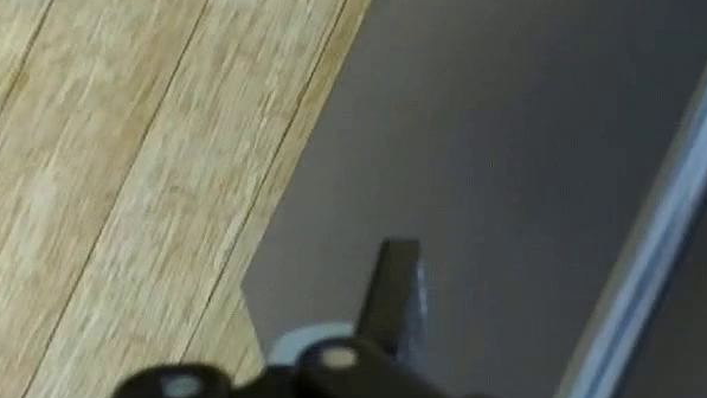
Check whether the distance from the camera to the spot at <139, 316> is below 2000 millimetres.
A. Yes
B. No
A

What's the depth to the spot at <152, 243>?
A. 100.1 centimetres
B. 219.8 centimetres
A

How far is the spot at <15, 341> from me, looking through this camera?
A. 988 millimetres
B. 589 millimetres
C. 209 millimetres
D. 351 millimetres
A

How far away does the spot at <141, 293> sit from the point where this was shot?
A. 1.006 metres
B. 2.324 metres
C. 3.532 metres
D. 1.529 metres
A

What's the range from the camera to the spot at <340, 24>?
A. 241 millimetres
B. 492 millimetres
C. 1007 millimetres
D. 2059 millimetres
C

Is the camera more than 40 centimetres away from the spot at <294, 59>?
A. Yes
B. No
A

